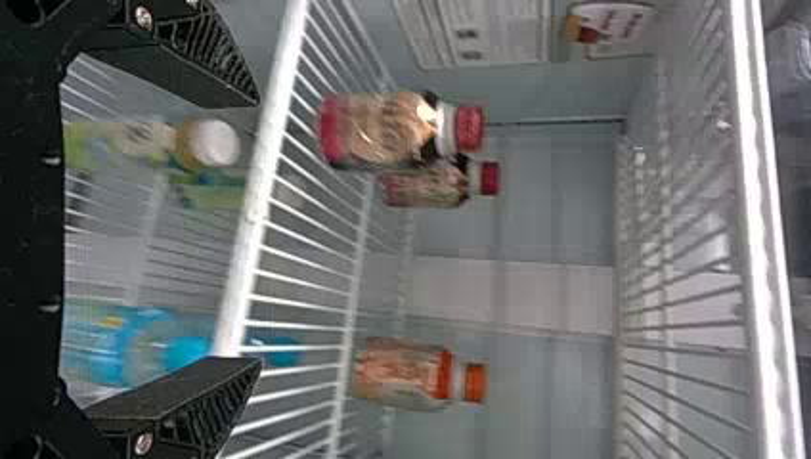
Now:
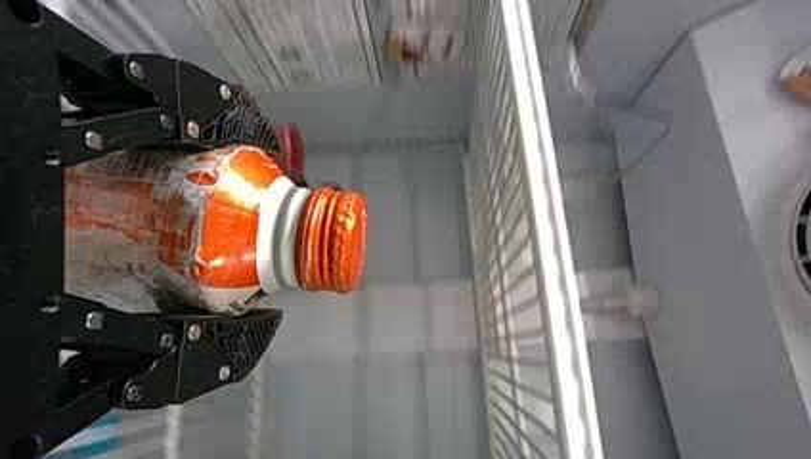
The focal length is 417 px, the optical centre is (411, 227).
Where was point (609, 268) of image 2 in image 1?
hidden
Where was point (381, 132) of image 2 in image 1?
[536, 111]
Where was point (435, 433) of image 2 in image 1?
[558, 410]
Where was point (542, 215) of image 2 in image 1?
[757, 203]
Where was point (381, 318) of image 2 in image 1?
[516, 292]
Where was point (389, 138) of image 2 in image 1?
[542, 117]
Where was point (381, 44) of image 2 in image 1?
[559, 21]
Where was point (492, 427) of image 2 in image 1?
[621, 417]
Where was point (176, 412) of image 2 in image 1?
[345, 342]
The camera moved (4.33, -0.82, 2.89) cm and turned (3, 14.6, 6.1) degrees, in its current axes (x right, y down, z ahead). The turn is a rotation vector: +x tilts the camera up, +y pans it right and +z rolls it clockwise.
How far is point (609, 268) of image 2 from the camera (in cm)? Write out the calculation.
In image 1: hidden, so can't triangulate
Estimated depth: about 52.0 cm
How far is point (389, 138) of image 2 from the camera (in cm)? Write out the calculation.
In image 1: (542, 117)
Lens distortion: small
With the camera's turn undone = (542, 117) rotated by (-3, -14.6, -6.1) degrees = (421, 137)
Disparity in x = 421 - 389 = 32 px
Pixels from centre = 421 - 411 = 10 px
Depth = (focal length * move right - pixels from centre * move ahead) / disparity = (417 * 4.33 - 10 * 2.89) / 32 = (1805.61 - 28.9) / 32 = 1776.71 / 32 = 55.5 cm
